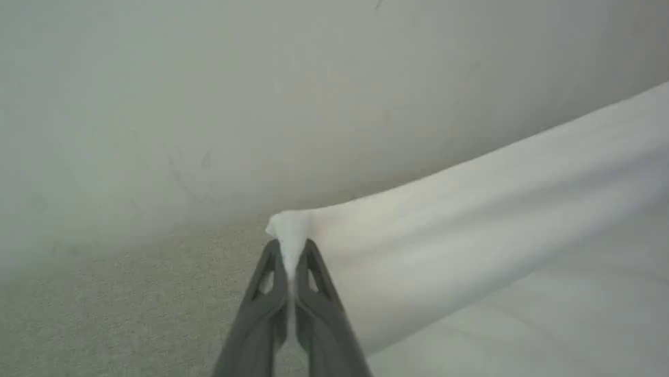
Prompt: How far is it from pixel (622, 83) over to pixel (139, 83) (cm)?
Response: around 73.0 cm

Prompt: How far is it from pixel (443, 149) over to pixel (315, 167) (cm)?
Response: around 20.4 cm

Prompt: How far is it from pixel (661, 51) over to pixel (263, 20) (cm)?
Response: around 66.7 cm

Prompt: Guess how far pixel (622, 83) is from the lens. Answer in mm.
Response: around 593 mm

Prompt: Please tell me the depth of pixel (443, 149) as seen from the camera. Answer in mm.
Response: around 525 mm

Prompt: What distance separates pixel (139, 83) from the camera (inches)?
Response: around 12.1 in

